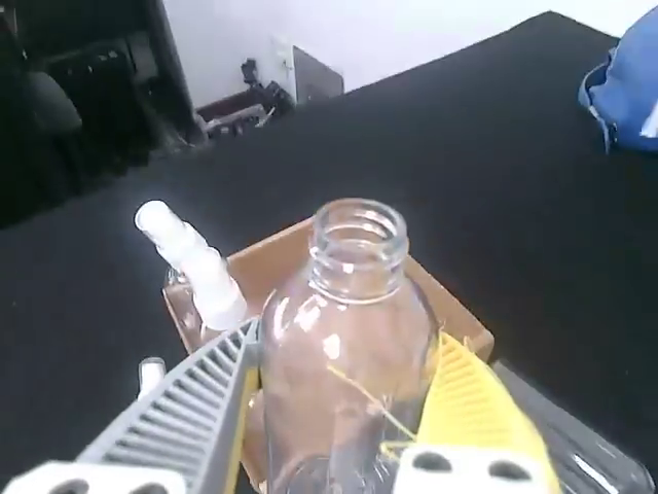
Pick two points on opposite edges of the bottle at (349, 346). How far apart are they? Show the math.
True span ≈ 4.0 cm
Edge pixels: (262, 346), (435, 346)
Span in the image = 435 − 262 = 173 px
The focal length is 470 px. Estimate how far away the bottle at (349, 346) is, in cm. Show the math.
Depth = focal length × true span ÷ span in the image = 470 × 4.0 ÷ 173 = 10.9 cm
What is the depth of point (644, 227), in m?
0.39
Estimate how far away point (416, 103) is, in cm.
55.6
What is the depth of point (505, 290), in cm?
36.3
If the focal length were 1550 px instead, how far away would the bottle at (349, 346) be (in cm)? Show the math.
Depth = focal length × true span ÷ span in the image = 1550 × 4.0 ÷ 173 = 35.8 cm
